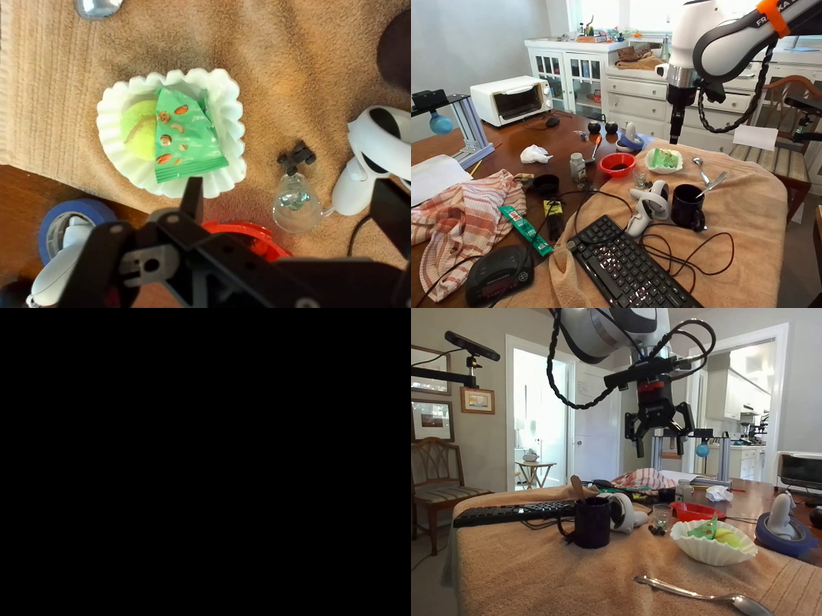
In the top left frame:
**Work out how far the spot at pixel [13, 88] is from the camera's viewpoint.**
0.394 m

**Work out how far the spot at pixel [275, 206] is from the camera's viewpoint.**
0.332 m

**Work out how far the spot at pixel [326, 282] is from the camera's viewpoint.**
0.084 m

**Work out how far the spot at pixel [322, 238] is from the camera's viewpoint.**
0.385 m

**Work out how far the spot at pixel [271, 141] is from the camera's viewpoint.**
0.353 m

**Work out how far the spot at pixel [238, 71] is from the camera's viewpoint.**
0.333 m

